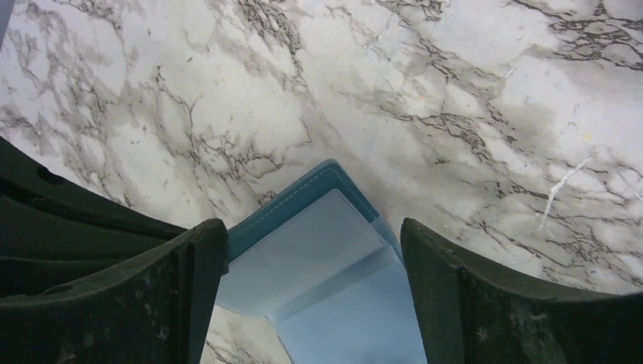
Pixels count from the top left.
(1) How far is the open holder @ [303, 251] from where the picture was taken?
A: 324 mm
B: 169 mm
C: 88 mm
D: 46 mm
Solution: B
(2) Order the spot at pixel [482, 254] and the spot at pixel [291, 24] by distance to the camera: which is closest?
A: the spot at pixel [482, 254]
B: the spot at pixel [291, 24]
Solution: A
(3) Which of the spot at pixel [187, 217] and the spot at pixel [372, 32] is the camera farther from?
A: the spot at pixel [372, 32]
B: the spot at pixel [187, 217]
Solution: B
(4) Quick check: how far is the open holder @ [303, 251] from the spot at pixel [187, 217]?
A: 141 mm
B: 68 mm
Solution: A
